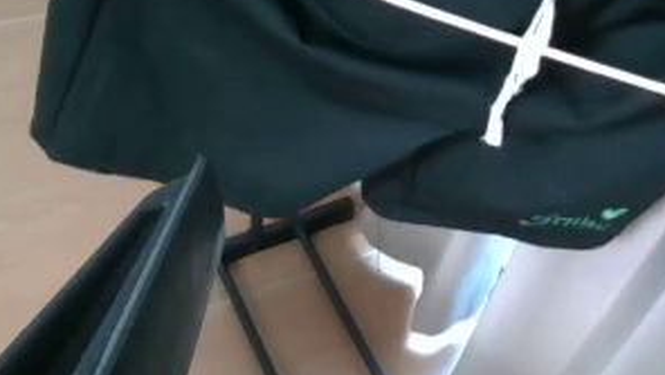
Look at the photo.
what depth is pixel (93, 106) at 0.594 metres.
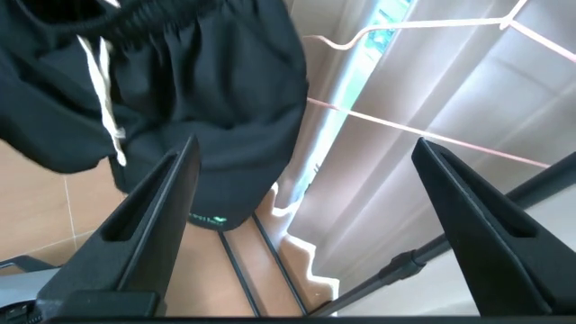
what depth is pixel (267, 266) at 1.179 metres.
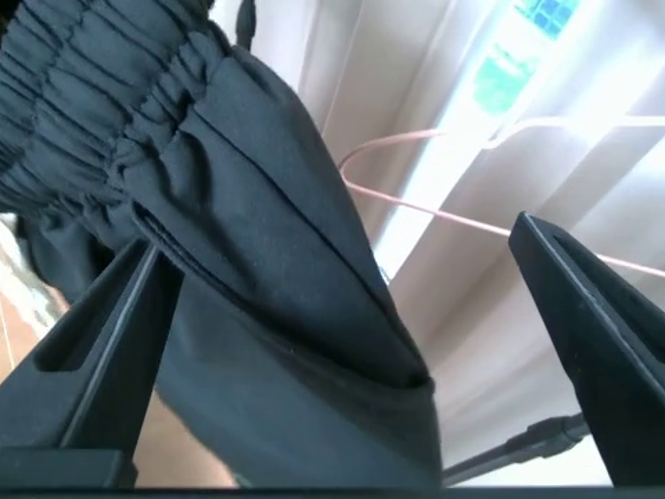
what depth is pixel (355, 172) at 0.983 metres.
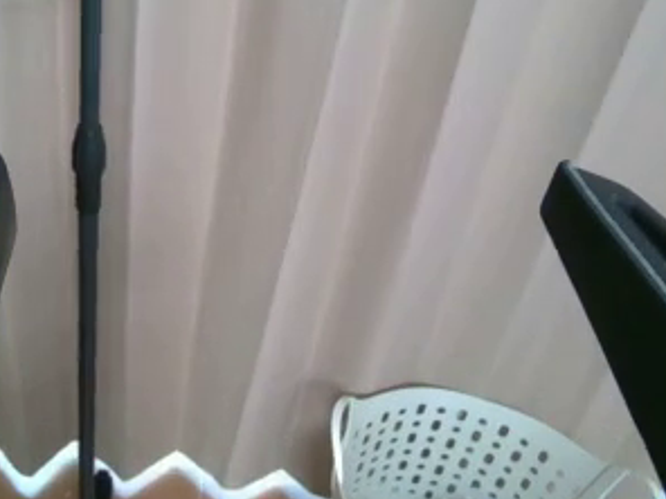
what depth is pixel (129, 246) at 0.960 metres.
